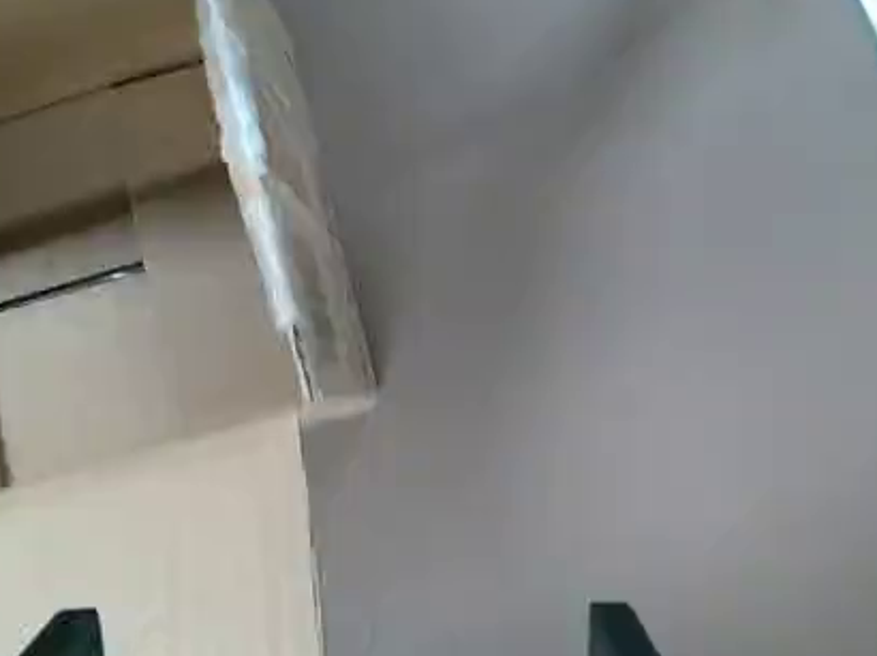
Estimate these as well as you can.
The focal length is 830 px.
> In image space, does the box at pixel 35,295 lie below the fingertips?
No
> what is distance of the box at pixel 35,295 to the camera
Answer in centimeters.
Roughly 49.6 centimeters
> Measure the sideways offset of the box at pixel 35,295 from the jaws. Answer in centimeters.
Left: 21.1 centimeters
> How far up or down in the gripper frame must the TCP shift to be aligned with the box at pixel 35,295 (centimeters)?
Up: 2.9 centimeters
